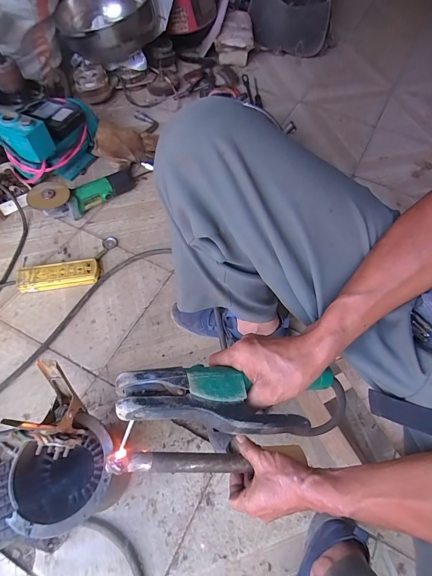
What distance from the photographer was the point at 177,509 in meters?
0.572

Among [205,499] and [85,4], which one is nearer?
[205,499]

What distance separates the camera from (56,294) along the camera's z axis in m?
0.772

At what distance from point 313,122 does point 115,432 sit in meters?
1.160

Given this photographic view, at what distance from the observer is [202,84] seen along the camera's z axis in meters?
1.230

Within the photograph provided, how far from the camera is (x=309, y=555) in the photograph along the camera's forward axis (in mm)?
497

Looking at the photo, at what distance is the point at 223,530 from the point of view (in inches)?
21.98

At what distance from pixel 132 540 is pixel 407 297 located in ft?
1.879

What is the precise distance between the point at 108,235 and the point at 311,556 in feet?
2.586

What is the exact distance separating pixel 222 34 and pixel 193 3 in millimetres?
180

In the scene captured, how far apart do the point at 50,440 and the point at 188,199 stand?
0.346 metres

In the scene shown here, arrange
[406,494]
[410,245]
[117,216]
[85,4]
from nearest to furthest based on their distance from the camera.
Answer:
1. [406,494]
2. [410,245]
3. [117,216]
4. [85,4]

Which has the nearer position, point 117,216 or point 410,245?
point 410,245

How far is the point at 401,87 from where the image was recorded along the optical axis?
4.486 ft

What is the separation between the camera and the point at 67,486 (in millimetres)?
478

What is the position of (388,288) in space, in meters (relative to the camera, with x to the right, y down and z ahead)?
(0.187, 0.000, 0.352)

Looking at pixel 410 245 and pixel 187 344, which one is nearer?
pixel 410 245

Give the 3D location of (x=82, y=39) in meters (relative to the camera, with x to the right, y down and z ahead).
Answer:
(-0.382, -0.715, 0.940)

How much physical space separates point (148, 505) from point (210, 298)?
37.6cm

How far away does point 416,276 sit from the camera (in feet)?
1.141

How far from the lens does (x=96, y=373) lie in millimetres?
685

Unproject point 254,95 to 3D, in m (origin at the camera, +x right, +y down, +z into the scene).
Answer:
(0.147, -0.733, 1.241)

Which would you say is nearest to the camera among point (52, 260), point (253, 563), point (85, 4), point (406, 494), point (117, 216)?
point (406, 494)
